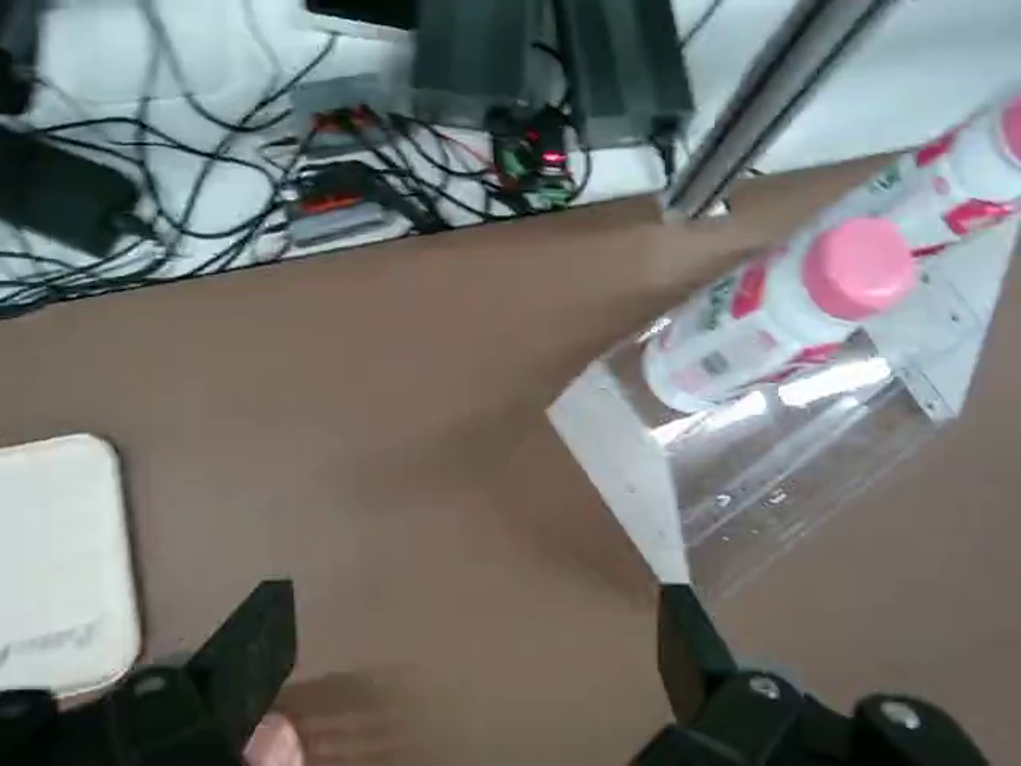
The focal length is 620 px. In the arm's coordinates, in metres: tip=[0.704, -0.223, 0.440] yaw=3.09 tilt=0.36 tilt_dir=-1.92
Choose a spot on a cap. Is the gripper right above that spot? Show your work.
Cap: pixel (859, 264)
Going straight down, the gripper lands at: (460, 546)
Gap right in the image ~ 0.151 m
Gap up in the image ~ 0.118 m
Image right, in the arm's axes = (cos(yaw), sin(yaw)) = (cos(3.09), sin(3.09)) = (-0.999, 0.052)
Image up, in the arm's axes = (-sin(yaw), cos(yaw)) = (-0.052, -0.999)
Move = gap right * image right + gap up * image up = 0.151 * (-0.999, 0.052) + 0.118 * (-0.052, -0.999) = (-0.157, -0.110) m
Goal = tip + move = (0.704, -0.223) + (-0.157, -0.110) = (0.547, -0.333) m
Length of the move = sqrt((-0.157)**2 + (-0.110)**2) = 0.192 m
Lined up (within 0.02 m)? 0.192 >= 0.02, so no
